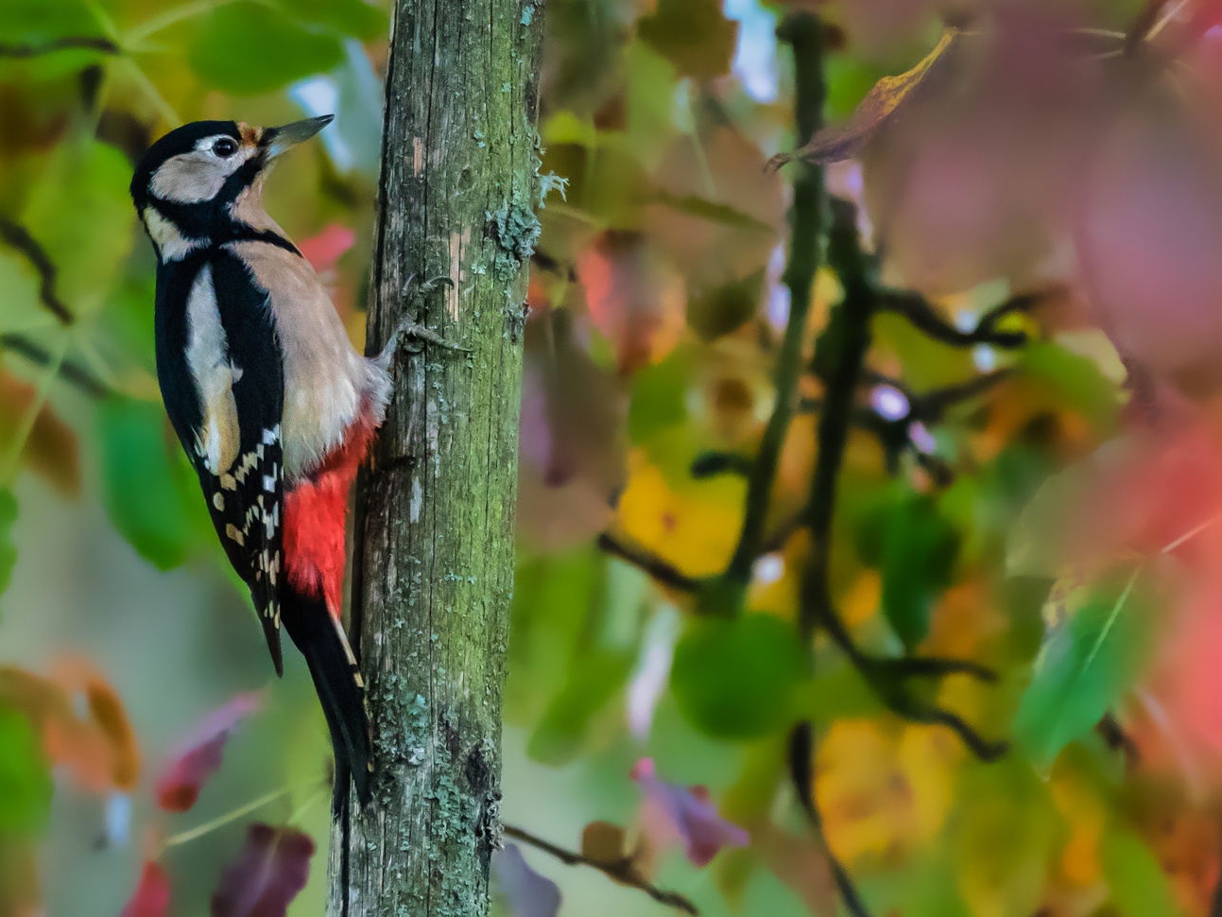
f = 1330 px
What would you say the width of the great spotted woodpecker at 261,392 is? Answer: 7.2 cm
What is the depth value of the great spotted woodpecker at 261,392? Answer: 41.4 cm
